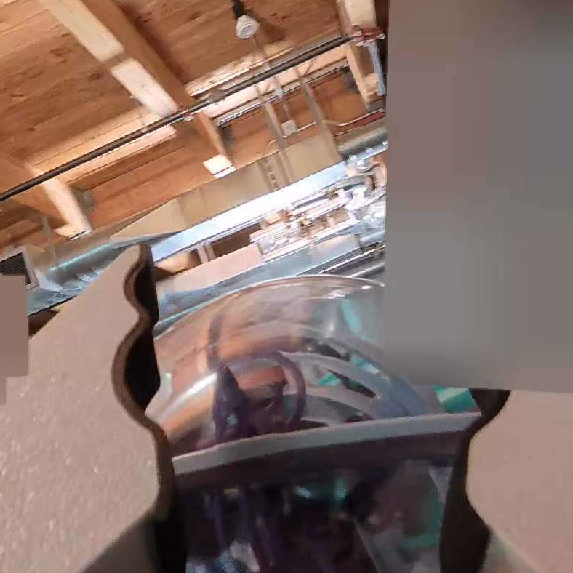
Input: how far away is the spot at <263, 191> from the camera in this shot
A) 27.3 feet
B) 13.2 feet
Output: B)
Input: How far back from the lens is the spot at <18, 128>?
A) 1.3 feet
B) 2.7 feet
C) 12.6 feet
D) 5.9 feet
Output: C)
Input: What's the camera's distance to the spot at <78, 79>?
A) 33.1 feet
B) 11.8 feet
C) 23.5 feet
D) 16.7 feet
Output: B)
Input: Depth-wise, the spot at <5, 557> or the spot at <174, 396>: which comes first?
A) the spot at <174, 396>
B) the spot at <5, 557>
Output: B)
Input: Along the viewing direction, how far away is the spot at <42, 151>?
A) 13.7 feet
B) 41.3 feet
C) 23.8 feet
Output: A)
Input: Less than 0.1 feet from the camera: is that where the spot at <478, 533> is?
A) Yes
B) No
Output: B)
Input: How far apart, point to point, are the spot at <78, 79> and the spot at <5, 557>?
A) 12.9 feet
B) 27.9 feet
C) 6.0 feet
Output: A)
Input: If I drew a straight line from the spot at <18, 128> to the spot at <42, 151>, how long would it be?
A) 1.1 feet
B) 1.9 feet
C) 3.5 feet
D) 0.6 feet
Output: A)
